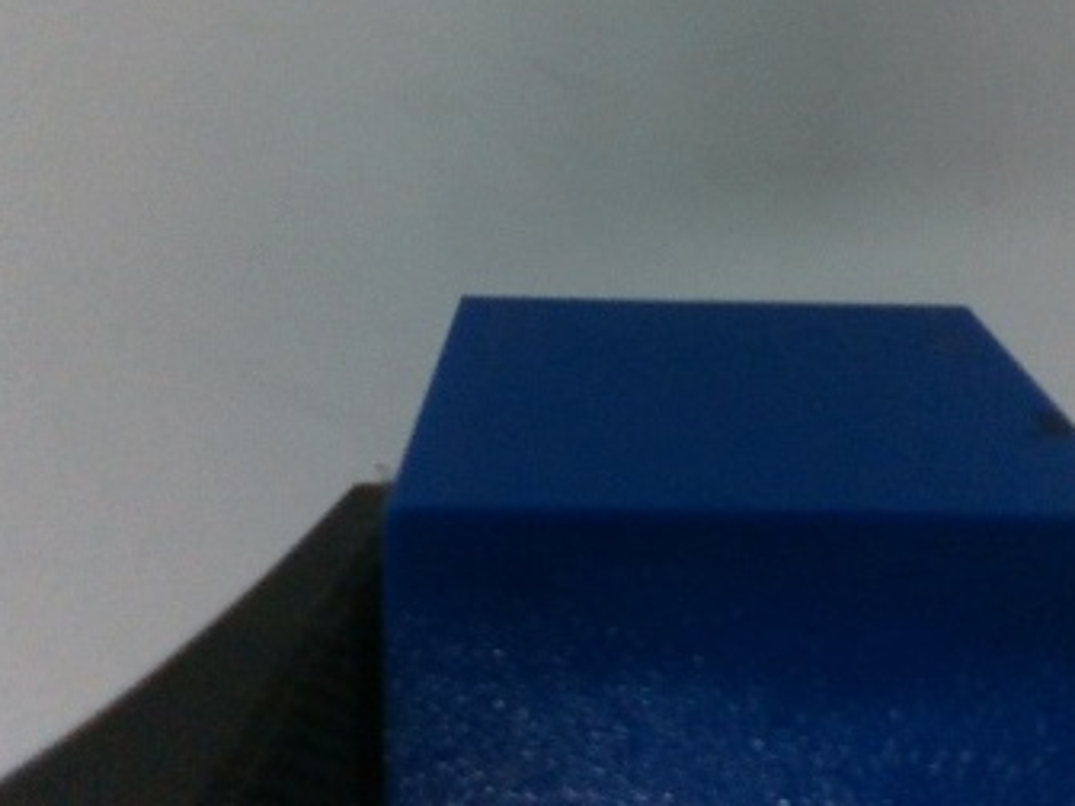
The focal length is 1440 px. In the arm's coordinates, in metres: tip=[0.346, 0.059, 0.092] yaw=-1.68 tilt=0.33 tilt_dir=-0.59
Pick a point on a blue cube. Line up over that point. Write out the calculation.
Blue cube: pixel (756, 519)
Where the gripper would land: (720, 627)
Error right in the image ≈ 0.002 m
Error up in the image ≈ 0.011 m
Image right, in the arm's axes = (cos(yaw), sin(yaw)) = (cos(-1.68), sin(-1.68)) = (-0.109, -0.994)
Image up, in the arm's axes = (-sin(yaw), cos(yaw)) = (0.994, -0.109)
Move = error right × image right + error up × image up = 0.002 × (-0.109, -0.994) + 0.011 × (0.994, -0.109) = (0.011, -0.003) m
Goal = tip + move = (0.346, 0.059) + (0.011, -0.003) = (0.357, 0.056) m
Distance to move = √(0.011² + (-0.003)²) = 0.011 m
Lined up already (within 0.02 m)? 0.011 < 0.02, so yes
